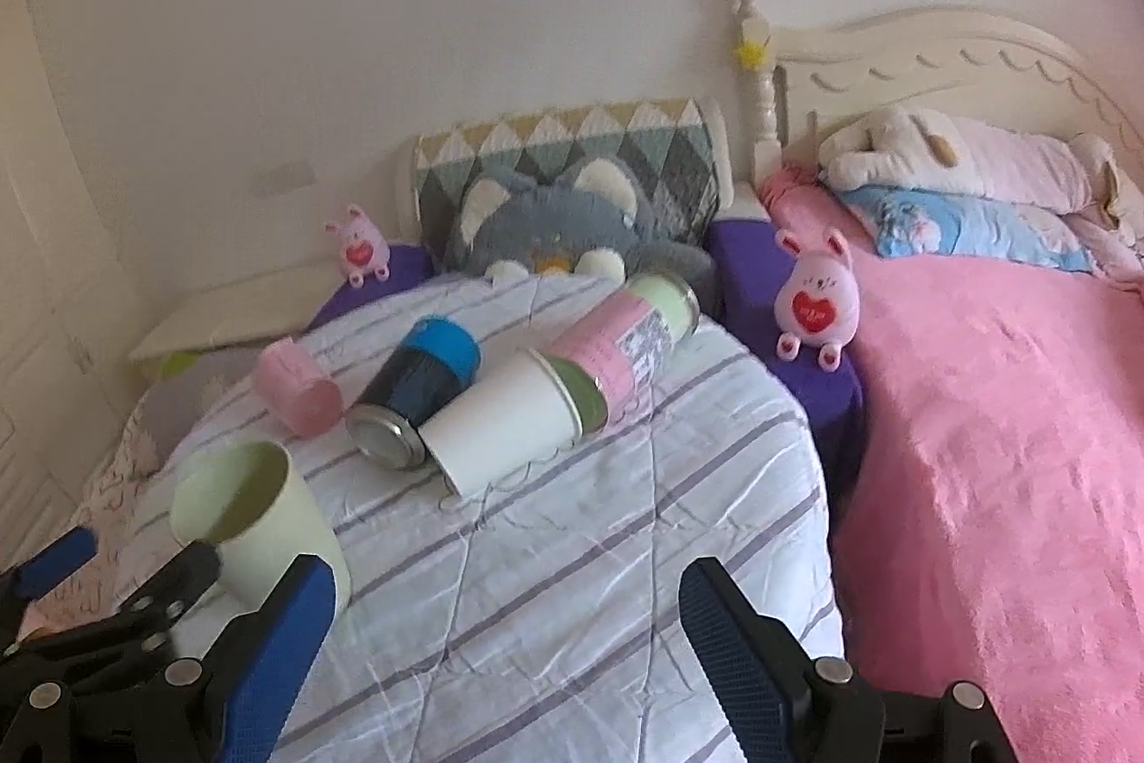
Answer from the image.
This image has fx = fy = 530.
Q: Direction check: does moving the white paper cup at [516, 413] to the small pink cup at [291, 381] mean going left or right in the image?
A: Left
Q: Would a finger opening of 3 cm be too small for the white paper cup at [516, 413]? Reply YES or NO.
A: YES
